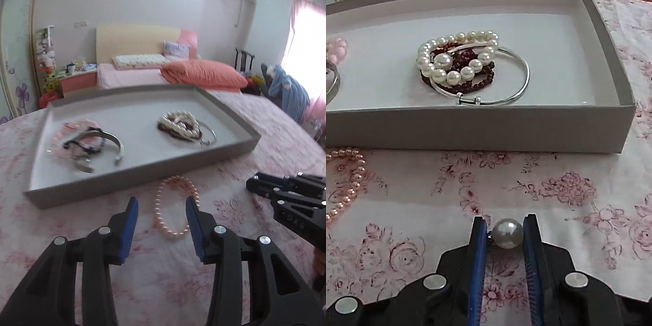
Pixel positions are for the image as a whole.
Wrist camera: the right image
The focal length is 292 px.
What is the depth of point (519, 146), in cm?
15.1
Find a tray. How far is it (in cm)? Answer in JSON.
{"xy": [421, 132], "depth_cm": 14.6}
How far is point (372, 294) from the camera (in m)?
0.110
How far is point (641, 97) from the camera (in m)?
0.182
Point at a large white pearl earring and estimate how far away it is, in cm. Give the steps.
Position in the image: (507, 234)
Opposite edges: (506, 218), (506, 249)
Size in the image = 249 - 218 = 31 px
Actual size ≈ 1.3 cm
Depth = focal length * actual size / size in the image = 292 * 1.3 / 31 = 12.2 cm
